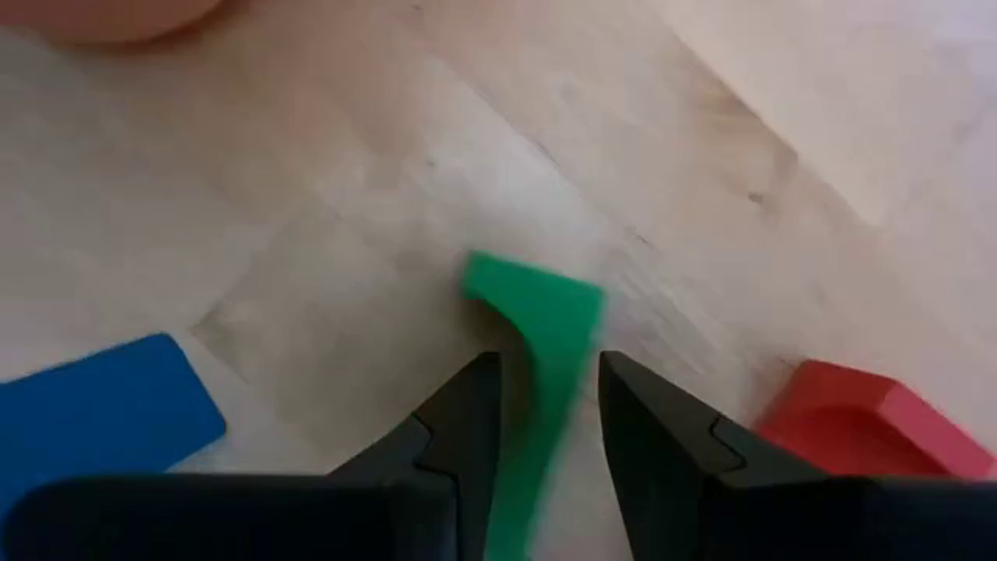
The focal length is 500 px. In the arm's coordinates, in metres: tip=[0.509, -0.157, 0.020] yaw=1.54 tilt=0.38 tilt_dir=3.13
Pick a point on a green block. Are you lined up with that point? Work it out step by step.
Green block: at (536, 335)
Going straight down, the gripper lands at: (546, 364)
Error right in the image ≈ -0.002 m
Error up in the image ≈ 0.006 m
Image right, in the arm's axes = (cos(yaw), sin(yaw)) = (cos(1.54), sin(1.54)) = (0.031, 1.000)
Image up, in the arm's axes = (-sin(yaw), cos(yaw)) = (-1.000, 0.031)
Move = error right * image right + error up * image up = -0.002 * (0.031, 1.000) + 0.006 * (-1.000, 0.031) = (-0.006, -0.002) m
New position = tip + move = (0.509, -0.157) + (-0.006, -0.002) = (0.503, -0.159) m
Distance to move = sqrt((-0.006)^2 + (-0.002)^2) = 0.006 m
Lined up (within 0.02 m)? 0.006 < 0.02, so yes
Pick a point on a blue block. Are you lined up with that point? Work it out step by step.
Blue block: at (102, 413)
Going straight down, the gripper lands at: (546, 364)
Error right in the image ≈ -0.094 m
Error up in the image ≈ -0.010 m
Image right, in the arm's axes = (cos(yaw), sin(yaw)) = (cos(1.54), sin(1.54)) = (0.031, 1.000)
Image up, in the arm's axes = (-sin(yaw), cos(yaw)) = (-1.000, 0.031)
Move = error right * image right + error up * image up = -0.094 * (0.031, 1.000) + (-0.010) * (-1.000, 0.031) = (0.007, -0.094) m
New position = tip + move = (0.509, -0.157) + (0.007, -0.094) = (0.516, -0.251) m
Distance to move = sqrt(0.007^2 + (-0.094)^2) = 0.094 m
Lined up (within 0.02 m)? 0.094 >= 0.02, so no
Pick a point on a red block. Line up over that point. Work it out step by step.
Red block: at (865, 421)
Going straight down, the gripper lands at: (546, 364)
Error right in the image ≈ 0.070 m
Error up in the image ≈ -0.012 m
Image right, in the arm's axes = (cos(yaw), sin(yaw)) = (cos(1.54), sin(1.54)) = (0.031, 1.000)
Image up, in the arm's axes = (-sin(yaw), cos(yaw)) = (-1.000, 0.031)
Move = error right * image right + error up * image up = 0.070 * (0.031, 1.000) + (-0.012) * (-1.000, 0.031) = (0.014, 0.070) m
New position = tip + move = (0.509, -0.157) + (0.014, 0.070) = (0.523, -0.087) m
Distance to move = sqrt(0.014^2 + 0.070^2) = 0.071 m
Lined up to begin with (within 0.02 m)? 0.071 >= 0.02, so no
